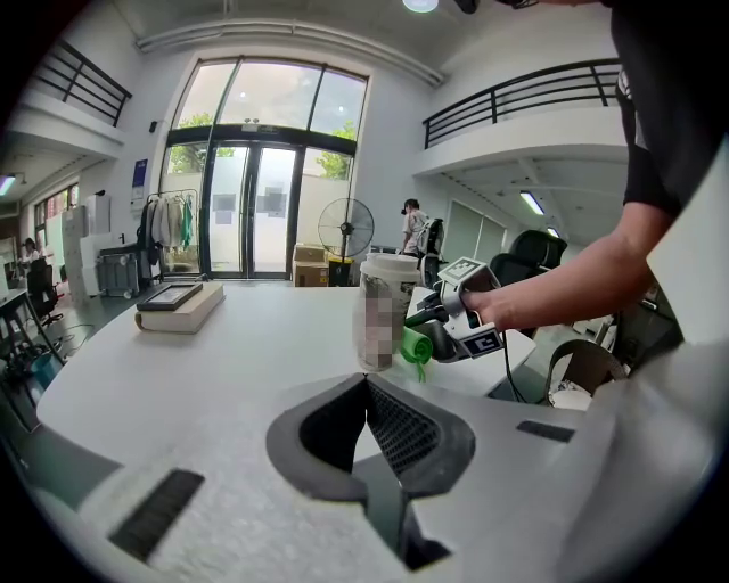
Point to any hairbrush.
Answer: no hairbrush in view
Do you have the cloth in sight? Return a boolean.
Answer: true
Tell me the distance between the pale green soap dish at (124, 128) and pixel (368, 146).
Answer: pale green soap dish not found
